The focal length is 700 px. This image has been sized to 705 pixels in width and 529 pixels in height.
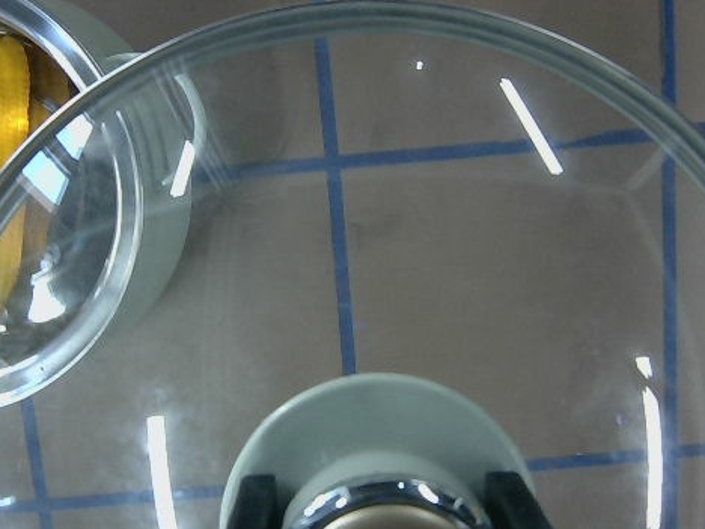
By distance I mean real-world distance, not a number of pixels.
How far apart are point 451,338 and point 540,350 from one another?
0.211 feet

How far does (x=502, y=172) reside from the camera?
47.6cm

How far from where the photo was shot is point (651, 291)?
1.612 feet

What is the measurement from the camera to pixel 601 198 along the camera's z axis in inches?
18.83

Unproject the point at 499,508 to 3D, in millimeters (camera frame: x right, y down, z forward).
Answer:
(30, 50, 143)

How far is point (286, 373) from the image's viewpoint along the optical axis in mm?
437

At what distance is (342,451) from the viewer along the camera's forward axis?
0.148 metres

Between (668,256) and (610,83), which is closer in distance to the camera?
(610,83)

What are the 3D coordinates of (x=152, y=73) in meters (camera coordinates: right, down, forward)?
(-0.053, -0.050, 0.181)

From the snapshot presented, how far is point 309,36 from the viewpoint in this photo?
183 mm

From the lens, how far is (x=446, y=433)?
0.499ft

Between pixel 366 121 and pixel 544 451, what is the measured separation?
273 millimetres

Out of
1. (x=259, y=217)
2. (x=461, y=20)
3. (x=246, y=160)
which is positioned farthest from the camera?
(x=246, y=160)

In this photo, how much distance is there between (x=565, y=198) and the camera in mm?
479

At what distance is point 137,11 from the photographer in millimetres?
465

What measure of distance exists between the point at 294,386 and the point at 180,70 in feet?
0.970

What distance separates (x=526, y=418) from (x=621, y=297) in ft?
0.362

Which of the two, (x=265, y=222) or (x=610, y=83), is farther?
(x=265, y=222)

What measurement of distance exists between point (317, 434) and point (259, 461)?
14 mm

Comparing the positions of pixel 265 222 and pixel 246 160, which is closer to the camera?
pixel 265 222

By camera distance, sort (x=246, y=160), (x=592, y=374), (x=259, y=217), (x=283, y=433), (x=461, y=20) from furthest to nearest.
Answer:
(x=592, y=374) > (x=246, y=160) > (x=259, y=217) > (x=461, y=20) > (x=283, y=433)

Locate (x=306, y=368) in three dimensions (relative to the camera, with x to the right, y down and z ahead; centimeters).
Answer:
(-3.0, 6.8, 45.4)

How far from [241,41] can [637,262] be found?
38.6 centimetres
